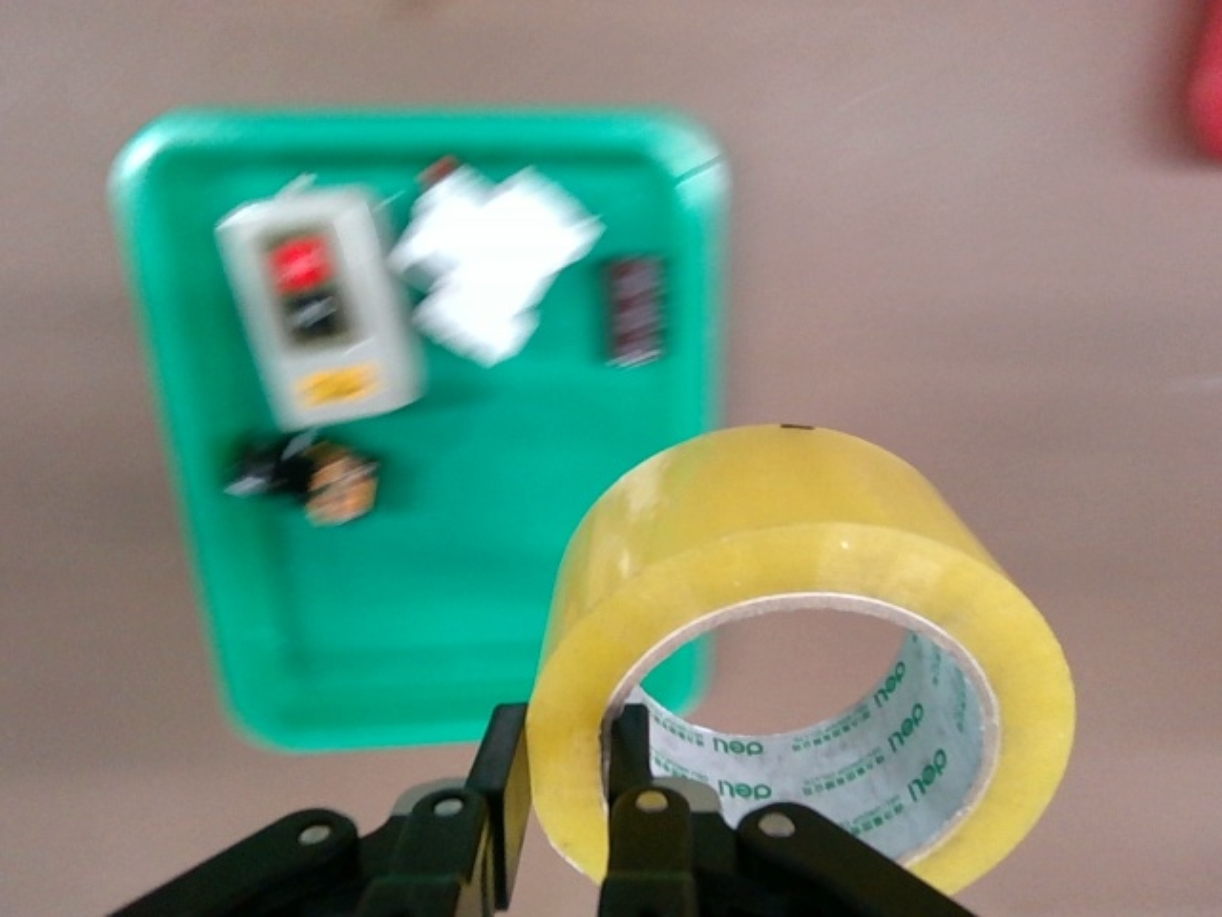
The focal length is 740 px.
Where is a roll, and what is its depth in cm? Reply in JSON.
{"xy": [739, 524], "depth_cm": 13.3}
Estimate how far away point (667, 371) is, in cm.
37.5
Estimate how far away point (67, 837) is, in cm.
45.6
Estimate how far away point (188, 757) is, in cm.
44.4
